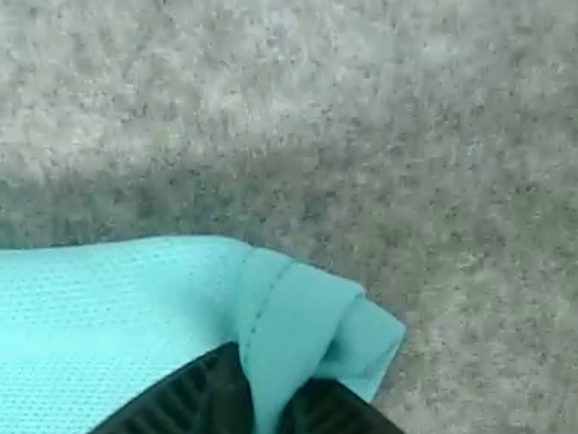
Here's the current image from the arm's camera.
Operator: Is the camera closer to pixel (519, 407) than to pixel (270, 412)? Reply YES or NO.
Robot: NO
Operator: Length of the straight line joining pixel (519, 407) and pixel (270, 412)? A rough figure will do. Say it as you would aloud.
Robot: Seven centimetres
Operator: From where this photo was taken, how far away is pixel (142, 331)? A rough figure will do. Say it as you would aloud.
Robot: Fourteen centimetres
